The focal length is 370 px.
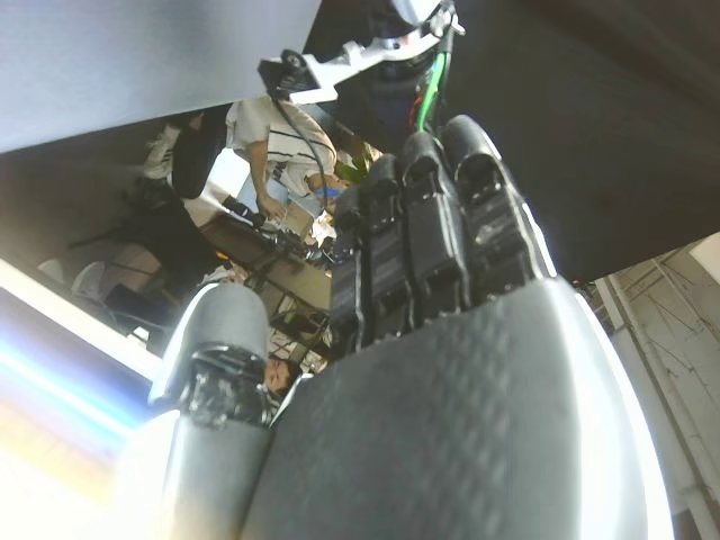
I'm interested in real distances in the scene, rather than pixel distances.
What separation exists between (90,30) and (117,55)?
0.04 m

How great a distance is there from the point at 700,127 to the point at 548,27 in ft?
1.63

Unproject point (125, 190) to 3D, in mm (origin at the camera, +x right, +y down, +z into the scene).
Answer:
(-1307, -487, 1853)

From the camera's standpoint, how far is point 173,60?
0.43 metres

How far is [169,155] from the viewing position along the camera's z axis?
2.02 meters

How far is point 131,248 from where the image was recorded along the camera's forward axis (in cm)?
199.2

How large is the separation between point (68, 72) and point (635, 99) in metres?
1.24

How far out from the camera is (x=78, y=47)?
312mm

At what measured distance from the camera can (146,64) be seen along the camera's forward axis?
1.301 ft

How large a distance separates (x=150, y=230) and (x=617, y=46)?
7.442 feet

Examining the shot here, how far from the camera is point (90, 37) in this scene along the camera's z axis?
316 millimetres

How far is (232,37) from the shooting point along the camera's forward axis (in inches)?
20.17

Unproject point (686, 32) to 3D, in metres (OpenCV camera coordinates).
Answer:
(0.728, -0.616, 0.864)

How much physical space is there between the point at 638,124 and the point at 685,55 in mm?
190

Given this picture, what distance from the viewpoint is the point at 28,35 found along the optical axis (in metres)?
0.27

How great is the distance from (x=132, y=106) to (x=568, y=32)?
1059 mm

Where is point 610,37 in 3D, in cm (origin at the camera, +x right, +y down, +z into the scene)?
(57.9, -64.3, 93.6)

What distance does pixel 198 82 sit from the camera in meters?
0.50
